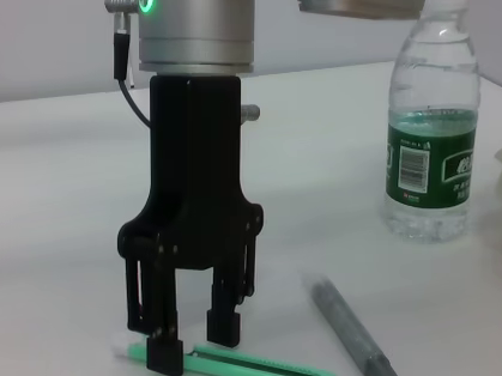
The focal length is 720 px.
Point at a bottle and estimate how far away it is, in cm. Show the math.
Location: (429, 129)
Edge pixels: (389, 106), (477, 111)
Span in the image = √((477 - 389)² + (111 - 106)²) = 88 px
Real span ≈ 5.9 cm
Depth = focal length · real span / span in the image = 720 · 5.9 / 88 = 48.3 cm
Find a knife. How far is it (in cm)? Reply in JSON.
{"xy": [236, 375], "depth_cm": 38.6}
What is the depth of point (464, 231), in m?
0.53
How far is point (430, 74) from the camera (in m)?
0.48
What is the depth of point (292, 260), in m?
0.50
